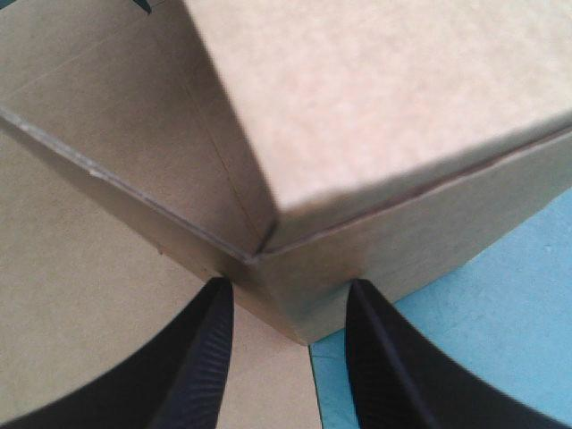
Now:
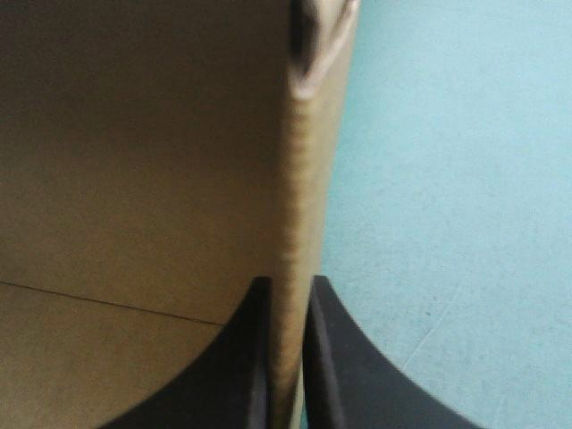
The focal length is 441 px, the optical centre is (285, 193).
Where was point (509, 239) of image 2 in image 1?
out of view
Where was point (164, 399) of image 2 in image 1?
on the gripper
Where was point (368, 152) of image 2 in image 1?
out of view
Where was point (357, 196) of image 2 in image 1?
out of view
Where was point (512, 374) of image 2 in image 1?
out of view
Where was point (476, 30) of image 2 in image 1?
out of view
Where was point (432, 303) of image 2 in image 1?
out of view
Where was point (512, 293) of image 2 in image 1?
out of view
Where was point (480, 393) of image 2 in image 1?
out of view
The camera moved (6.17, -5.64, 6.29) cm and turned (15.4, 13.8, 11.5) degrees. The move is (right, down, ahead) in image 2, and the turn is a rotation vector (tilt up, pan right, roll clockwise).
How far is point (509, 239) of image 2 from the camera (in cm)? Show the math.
Same point in image 1: out of view, so can't triangulate
Depth: about 24.7 cm
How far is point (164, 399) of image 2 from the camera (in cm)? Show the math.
Same point in image 1: it moves with the camera, so can't triangulate
Depth: about 6.6 cm
